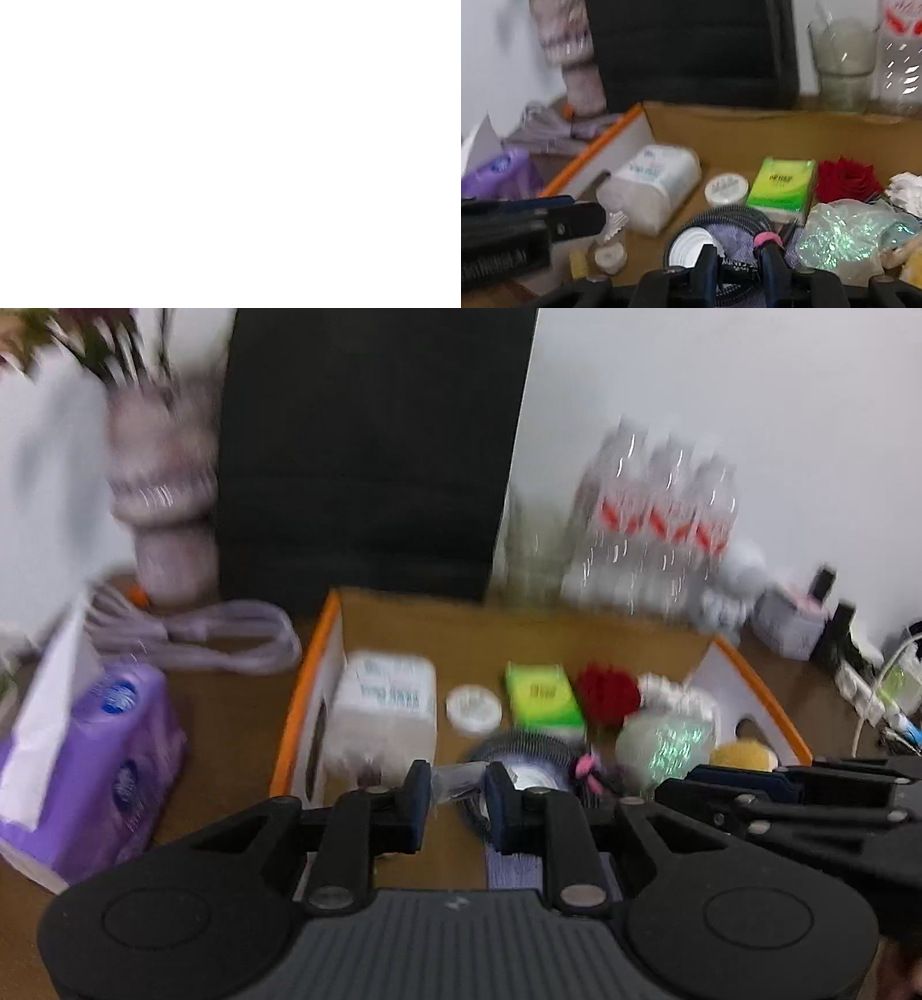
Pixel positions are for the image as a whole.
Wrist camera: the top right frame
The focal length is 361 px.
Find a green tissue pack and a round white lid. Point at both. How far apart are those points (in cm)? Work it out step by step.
Green tissue pack: at (781, 184), depth ~ 30.8 cm
Round white lid: at (725, 187), depth ~ 33.5 cm
Gap across the image ~ 5.0 cm
Depth gap = 33.5 - 30.8 = 2.7 cm
Straight-line distance = sqrt(gap across the image**2 + depth gap**2) = sqrt(5.0**2 + 2.7**2) = 5.7 cm
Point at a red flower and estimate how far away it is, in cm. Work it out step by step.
Position in the image: (846, 178)
Edges: (814, 180), (878, 179)
Size in the image = sqrt((878 - 814)**2 + (180 - 179)**2) = 64 px
Real size ~ 5.3 cm
Distance = focal length * real size / size in the image = 361 * 5.3 / 64 = 29.9 cm
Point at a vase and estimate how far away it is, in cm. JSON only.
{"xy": [566, 37], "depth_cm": 46.2}
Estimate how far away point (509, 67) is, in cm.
74.7
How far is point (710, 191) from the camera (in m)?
0.333
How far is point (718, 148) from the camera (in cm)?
35.8
